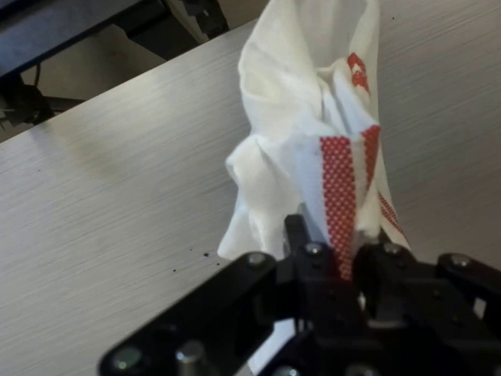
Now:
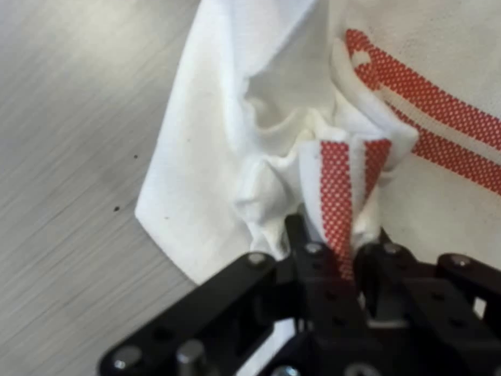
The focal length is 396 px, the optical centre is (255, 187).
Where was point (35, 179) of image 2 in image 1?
[141, 248]
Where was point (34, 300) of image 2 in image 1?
[119, 304]
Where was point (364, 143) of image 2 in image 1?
moved
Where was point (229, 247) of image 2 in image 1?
hidden
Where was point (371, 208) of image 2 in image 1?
moved
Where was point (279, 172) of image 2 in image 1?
moved
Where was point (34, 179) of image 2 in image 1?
[141, 247]
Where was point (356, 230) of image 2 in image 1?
moved
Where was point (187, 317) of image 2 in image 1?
on the gripper
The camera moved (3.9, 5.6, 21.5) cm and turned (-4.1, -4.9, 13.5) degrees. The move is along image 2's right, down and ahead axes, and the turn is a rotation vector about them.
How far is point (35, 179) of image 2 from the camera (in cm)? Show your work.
In image 1: (141, 248)
Lens distortion: small
Corrected for the turn = (141, 248) rotated by (4.1, 4.9, -13.5) degrees = (191, 239)
Shift in x = 191 − 35 = 156 px
Pixels from centre = 191 − 255 = -64 px
Depth = (focal length × move right − pixels from centre × move ahead) ÷ shift = (396 × 3.9 − (-64) × 21.5) ÷ 156 = (1544.4 − (-1376)) ÷ 156 = 2920.4 ÷ 156 = 18.7 cm
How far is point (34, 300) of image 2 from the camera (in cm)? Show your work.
In image 1: (119, 304)
Lens distortion: small
Corrected for the turn = (119, 304) rotated by (4.1, 4.9, -13.5) degrees = (184, 295)
Shift in x = 184 − 34 = 150 px
Pixels from centre = 184 − 255 = -71 px
Depth = (focal length × move right − pixels from centre × move ahead) ÷ shift = (396 × 3.9 − (-71) × 21.5) ÷ 150 = (1544.4 − (-1526.5)) ÷ 150 = 3070.9 ÷ 150 = 20.5 cm
